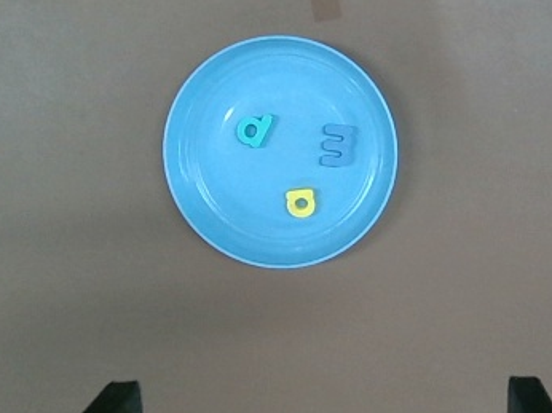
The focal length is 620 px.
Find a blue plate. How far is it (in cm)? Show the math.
Pixel: (278, 134)
Edges: (163, 152), (396, 152)
Size in pixels = 396 − 163 = 233 px
True size ≈ 19.7 cm
Distance = focal length × true size / size in pixels = 620 × 19.7 / 233 = 52.4 cm
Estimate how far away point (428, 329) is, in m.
0.564
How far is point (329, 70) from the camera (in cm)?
53.1
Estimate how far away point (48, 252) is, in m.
0.556
